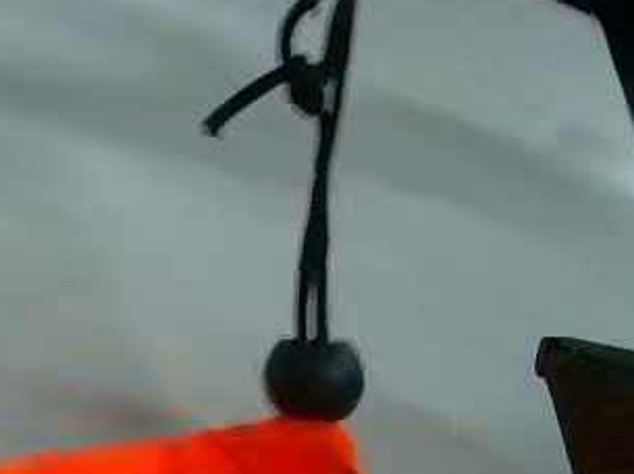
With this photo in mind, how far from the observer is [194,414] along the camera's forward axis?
18.1 centimetres

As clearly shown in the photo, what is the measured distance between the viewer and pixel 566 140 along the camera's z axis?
0.45 meters

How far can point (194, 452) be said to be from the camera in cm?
16.9

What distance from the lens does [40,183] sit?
0.23 metres

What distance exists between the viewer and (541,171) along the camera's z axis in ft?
1.31

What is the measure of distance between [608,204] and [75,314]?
28.6cm

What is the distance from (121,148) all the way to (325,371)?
0.13 metres

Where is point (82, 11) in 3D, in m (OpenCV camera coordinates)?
(-0.094, -0.090, 0.325)

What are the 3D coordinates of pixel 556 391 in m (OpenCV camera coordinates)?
(0.029, 0.019, 0.104)

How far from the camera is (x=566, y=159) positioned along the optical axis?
0.43 meters

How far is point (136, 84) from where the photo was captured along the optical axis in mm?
295

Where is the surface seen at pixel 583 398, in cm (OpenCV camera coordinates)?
(3.0, 1.8, 9.7)

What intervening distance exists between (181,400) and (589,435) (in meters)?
0.11

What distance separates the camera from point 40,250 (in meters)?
0.21

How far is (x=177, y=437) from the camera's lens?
172mm
